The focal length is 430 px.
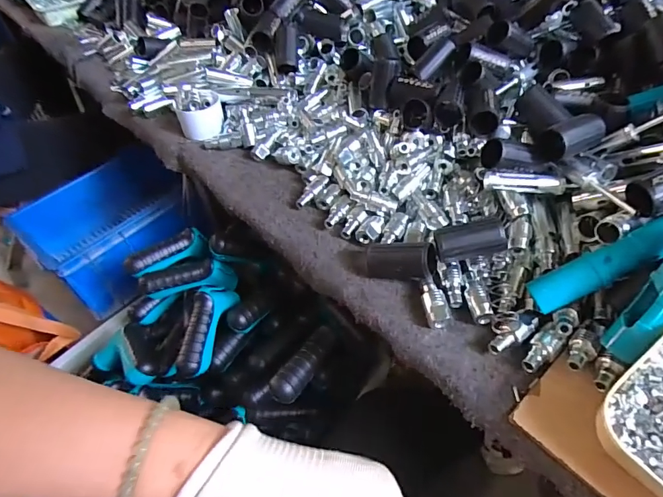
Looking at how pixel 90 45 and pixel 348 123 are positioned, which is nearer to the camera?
pixel 348 123

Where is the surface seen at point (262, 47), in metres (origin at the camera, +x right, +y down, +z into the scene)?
(-0.102, -0.299, 0.630)

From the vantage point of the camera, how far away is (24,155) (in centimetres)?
107.2

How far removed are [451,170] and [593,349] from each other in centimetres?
22.5

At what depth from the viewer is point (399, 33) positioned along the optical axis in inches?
25.85

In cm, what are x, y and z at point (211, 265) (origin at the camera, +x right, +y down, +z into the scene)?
(-17.3, 2.4, 61.8)

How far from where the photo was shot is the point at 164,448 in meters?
0.19

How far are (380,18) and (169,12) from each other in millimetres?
418

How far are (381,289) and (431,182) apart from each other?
140 millimetres

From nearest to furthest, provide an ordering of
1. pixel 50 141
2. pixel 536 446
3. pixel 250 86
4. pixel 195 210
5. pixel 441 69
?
1. pixel 536 446
2. pixel 441 69
3. pixel 250 86
4. pixel 195 210
5. pixel 50 141

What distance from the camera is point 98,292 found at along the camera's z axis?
768 millimetres

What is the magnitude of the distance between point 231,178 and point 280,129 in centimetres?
10.4

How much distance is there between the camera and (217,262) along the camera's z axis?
0.62 meters

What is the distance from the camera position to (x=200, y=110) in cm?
59.0

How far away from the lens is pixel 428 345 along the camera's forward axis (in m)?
0.39

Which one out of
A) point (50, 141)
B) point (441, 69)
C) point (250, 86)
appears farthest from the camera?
point (50, 141)

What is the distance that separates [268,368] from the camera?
0.56 m

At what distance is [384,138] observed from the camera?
0.53 meters

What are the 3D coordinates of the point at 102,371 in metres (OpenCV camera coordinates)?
(-0.335, 0.179, 0.632)

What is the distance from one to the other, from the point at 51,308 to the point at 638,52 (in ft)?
4.87

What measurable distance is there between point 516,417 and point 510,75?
41.5cm

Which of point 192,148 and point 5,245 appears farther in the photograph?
point 5,245
